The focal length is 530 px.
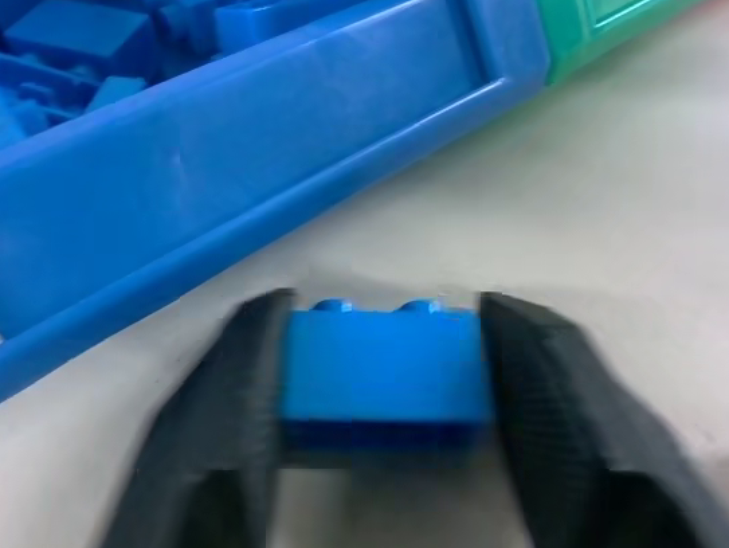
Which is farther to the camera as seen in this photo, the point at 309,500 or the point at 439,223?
the point at 439,223

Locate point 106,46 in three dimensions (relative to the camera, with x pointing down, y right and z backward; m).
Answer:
(-0.059, -0.067, -0.134)

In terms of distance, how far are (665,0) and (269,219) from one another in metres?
0.10

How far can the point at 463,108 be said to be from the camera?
9.5 centimetres

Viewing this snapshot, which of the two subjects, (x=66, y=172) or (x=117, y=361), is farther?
(x=117, y=361)

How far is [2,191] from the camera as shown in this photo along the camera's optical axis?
6.8 centimetres

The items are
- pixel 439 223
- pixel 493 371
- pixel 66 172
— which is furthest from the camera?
pixel 439 223

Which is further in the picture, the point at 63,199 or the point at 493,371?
the point at 493,371

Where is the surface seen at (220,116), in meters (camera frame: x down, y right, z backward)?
(-0.024, -0.021, -0.078)

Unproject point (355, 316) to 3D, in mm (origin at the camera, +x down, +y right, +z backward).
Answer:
(8, -2, -99)

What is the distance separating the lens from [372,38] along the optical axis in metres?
0.09

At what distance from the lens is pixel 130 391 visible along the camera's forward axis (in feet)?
0.32

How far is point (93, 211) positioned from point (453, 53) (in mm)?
64

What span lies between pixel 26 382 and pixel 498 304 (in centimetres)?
8.0

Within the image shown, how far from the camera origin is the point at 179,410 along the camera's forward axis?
0.237 feet

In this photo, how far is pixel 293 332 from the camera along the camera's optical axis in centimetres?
9.4

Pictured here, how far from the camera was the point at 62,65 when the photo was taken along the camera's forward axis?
0.14 m

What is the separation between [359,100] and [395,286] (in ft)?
0.14

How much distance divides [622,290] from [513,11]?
0.204 ft

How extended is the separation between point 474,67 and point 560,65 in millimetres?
20

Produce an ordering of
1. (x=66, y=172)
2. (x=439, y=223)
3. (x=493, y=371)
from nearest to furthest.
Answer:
(x=66, y=172)
(x=493, y=371)
(x=439, y=223)

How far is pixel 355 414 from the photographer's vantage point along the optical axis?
8.5cm

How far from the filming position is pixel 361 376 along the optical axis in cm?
8.9
